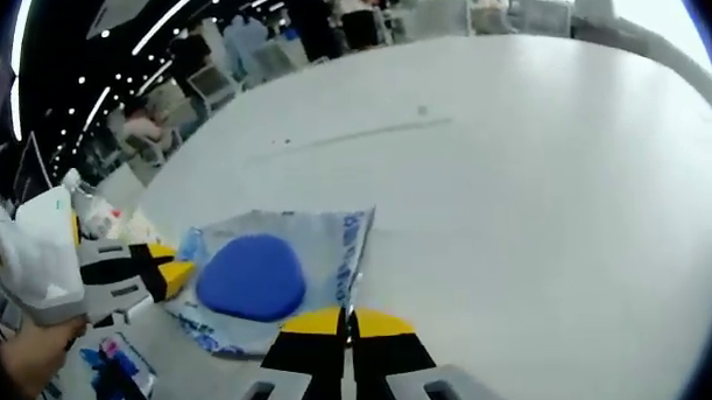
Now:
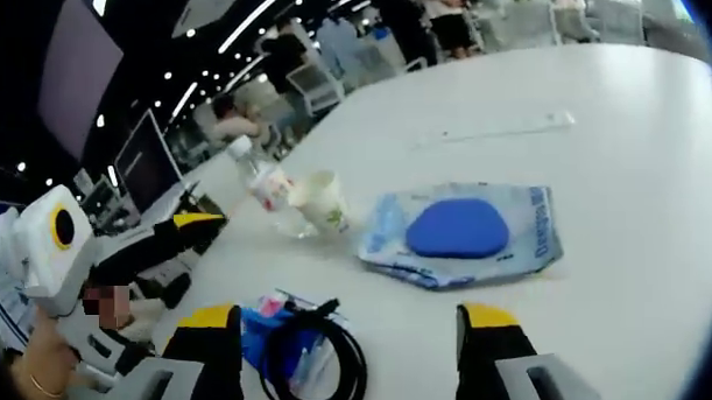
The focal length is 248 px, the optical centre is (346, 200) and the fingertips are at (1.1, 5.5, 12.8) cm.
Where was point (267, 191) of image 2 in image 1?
[94, 227]
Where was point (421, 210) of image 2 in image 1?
[217, 251]
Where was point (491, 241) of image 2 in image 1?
[276, 300]
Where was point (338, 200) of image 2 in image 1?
[142, 236]
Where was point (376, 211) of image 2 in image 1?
[182, 249]
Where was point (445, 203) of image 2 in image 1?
[241, 242]
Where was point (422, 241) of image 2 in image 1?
[209, 292]
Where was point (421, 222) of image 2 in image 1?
[212, 266]
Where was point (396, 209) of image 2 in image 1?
[201, 247]
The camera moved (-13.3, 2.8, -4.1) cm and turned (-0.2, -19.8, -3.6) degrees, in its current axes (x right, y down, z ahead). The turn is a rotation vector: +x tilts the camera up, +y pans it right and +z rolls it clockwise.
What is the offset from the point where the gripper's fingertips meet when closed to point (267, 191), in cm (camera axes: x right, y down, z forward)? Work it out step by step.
In image 1: (94, 227)
Lens distortion: too large to triangulate
Depth by eye ≈ 33.2 cm
Right of the camera ≈ -10.9 cm
Down from the camera ≈ -1.3 cm
Offset = (right, down, depth) - fingertips = (-10.9, -1.3, 33.2) - (1.1, 5.5, 12.8) = (-12.0, -6.8, 20.4) cm
Is that point where the fingertips would close? no
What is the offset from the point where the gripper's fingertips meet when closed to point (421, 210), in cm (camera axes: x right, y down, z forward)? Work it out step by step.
In image 1: (217, 251)
Lens distortion: too large to triangulate
Depth by eye ≈ 28.0 cm
Right of the camera ≈ 8.8 cm
Down from the camera ≈ 1.1 cm
Offset = (right, down, depth) - fingertips = (8.8, 1.1, 28.0) - (1.1, 5.5, 12.8) = (7.7, -4.4, 15.2) cm
Is that point where the fingertips would close? no
